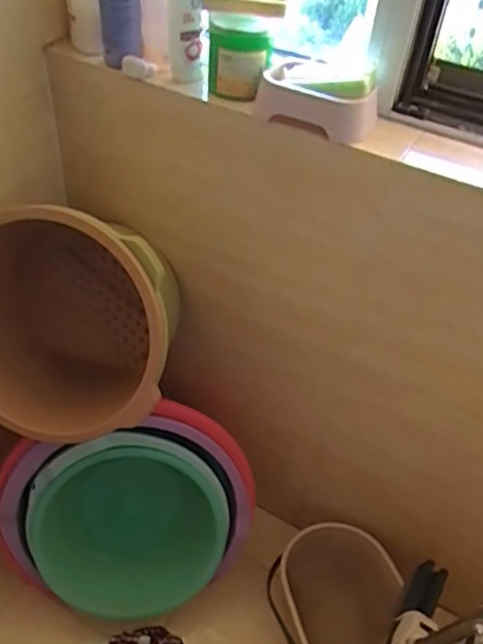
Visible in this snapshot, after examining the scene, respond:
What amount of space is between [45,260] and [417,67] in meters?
0.69

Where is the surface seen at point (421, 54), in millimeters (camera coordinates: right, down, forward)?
(243, -361, 851)

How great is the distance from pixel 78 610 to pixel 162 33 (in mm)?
1068

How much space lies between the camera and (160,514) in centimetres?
118.2

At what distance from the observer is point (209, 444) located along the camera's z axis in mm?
1169

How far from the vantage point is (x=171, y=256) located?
1235 mm

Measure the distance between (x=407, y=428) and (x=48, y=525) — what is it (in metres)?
0.70

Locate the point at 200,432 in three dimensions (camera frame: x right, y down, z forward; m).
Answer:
(-0.079, 0.214, 1.158)

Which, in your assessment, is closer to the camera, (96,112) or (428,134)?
(428,134)

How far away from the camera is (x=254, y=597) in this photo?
1.26 m

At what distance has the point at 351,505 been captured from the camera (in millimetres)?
1263

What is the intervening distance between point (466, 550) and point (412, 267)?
58.1cm

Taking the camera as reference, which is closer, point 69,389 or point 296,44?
point 296,44

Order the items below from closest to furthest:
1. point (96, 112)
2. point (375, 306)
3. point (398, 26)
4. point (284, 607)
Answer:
point (398, 26) → point (375, 306) → point (96, 112) → point (284, 607)

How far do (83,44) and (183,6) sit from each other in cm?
26.6

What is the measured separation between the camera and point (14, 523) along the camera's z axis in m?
1.12

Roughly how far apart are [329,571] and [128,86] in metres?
1.10

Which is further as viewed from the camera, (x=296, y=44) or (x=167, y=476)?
(x=167, y=476)

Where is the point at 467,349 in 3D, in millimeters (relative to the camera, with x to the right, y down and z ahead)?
(333, 42, 905)

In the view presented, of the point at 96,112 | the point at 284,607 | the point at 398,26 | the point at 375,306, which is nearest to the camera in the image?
the point at 398,26

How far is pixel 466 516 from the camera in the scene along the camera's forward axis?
109.0 centimetres

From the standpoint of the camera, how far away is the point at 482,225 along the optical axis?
30.49 inches

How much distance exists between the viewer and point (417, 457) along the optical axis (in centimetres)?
110.5
